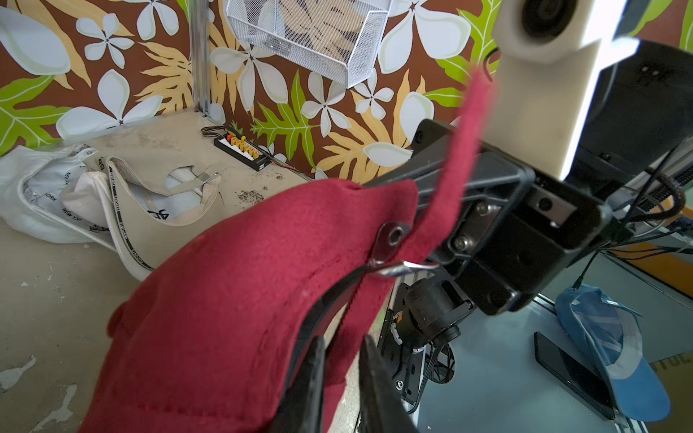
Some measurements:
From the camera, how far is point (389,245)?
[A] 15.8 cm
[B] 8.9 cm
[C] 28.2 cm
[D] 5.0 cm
[B]
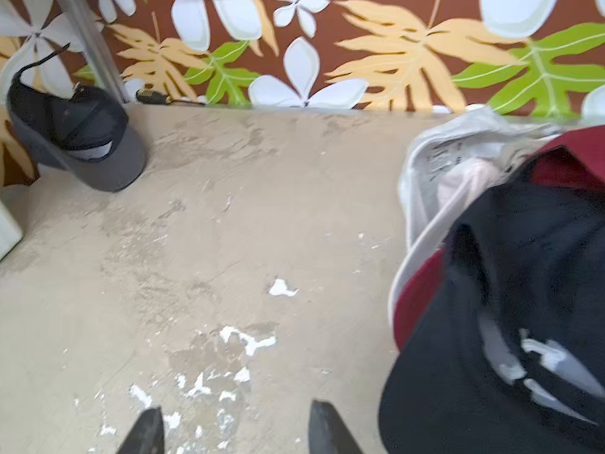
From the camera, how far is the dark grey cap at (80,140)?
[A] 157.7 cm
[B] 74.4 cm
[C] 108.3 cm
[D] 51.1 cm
[B]
